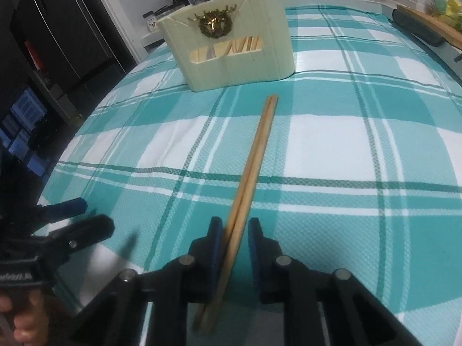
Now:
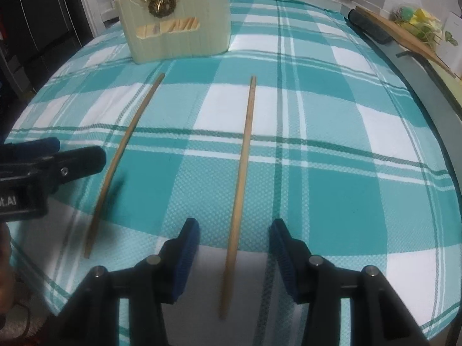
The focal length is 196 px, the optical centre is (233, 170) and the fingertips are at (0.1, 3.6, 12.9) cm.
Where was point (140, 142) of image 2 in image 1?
[220, 194]
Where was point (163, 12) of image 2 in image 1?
[218, 32]
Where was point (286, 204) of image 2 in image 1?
[391, 262]
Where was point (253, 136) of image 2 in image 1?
[353, 183]
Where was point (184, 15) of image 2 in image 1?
[243, 33]
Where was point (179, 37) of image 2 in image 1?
[241, 59]
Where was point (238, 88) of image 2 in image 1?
[323, 120]
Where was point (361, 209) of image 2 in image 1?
[451, 253]
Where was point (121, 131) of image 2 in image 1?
[193, 178]
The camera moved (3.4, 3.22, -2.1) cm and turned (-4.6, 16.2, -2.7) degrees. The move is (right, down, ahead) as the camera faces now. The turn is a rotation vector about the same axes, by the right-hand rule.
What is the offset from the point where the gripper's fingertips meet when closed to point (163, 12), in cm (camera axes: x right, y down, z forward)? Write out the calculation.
Same point in image 1: (218, 32)
Lens distortion: too large to triangulate
Depth ≈ 18.1 cm
Right of the camera ≈ -9.3 cm
Down from the camera ≈ -20.8 cm
From the fingertips = (right, down, depth) − fingertips = (-9.3, -20.8, 18.1) − (0.1, 3.6, 12.9) = (-9.4, -24.4, 5.2) cm
Between the fingers? no
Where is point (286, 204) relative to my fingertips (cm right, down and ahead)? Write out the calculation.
Same point in image 1: (391, 262)
Lens distortion: too large to triangulate
Depth ≈ 13.8 cm
Right of the camera ≈ 3.9 cm
Down from the camera ≈ 2.4 cm
From the fingertips = (right, down, depth) − fingertips = (3.9, 2.4, 13.8) − (0.1, 3.6, 12.9) = (3.8, -1.2, 0.9) cm
Between the fingers? maybe
